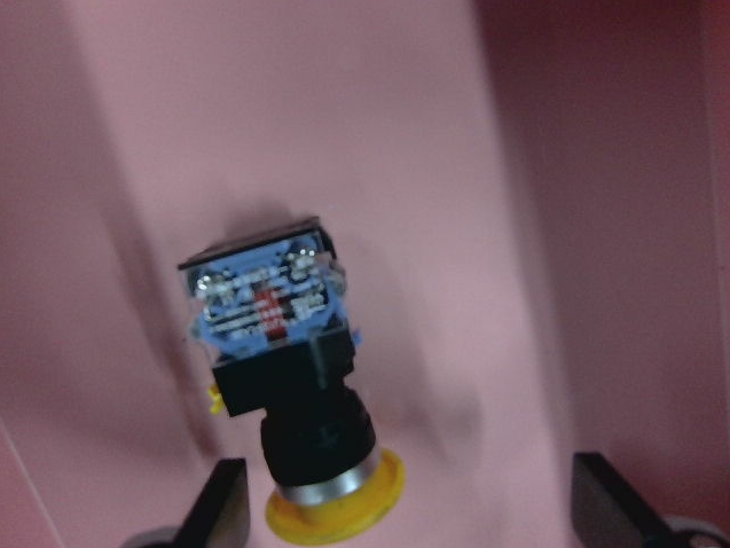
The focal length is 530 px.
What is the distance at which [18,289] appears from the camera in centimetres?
14.2

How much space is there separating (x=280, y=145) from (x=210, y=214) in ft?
0.086

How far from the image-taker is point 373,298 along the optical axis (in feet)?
0.495

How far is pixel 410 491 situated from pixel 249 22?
0.466 ft

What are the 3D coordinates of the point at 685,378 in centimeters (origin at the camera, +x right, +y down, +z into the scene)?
(10.0, 3.3, 16.6)

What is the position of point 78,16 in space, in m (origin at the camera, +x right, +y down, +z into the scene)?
(-0.069, -0.062, 0.128)

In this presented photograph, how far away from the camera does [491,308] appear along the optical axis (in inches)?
6.08

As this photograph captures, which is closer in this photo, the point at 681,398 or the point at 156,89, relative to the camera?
the point at 156,89

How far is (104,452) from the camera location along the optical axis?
6.12 inches

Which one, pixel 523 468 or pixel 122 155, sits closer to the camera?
pixel 122 155

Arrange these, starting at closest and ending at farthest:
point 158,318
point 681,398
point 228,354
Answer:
point 228,354 → point 158,318 → point 681,398

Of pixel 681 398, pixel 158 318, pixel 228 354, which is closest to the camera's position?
pixel 228 354

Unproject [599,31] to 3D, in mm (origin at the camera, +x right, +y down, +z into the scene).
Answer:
(61, -63, 138)

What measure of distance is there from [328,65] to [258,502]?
12.9 centimetres

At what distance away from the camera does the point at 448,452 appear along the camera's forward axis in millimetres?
165

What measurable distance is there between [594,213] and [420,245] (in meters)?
0.050

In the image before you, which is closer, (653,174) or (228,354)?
(228,354)

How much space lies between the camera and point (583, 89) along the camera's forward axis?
5.57 inches

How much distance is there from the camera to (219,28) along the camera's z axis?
0.131 meters

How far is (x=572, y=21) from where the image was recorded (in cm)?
13.7

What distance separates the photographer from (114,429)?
0.154m

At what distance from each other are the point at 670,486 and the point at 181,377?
16.1 centimetres

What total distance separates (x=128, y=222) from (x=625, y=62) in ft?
0.452
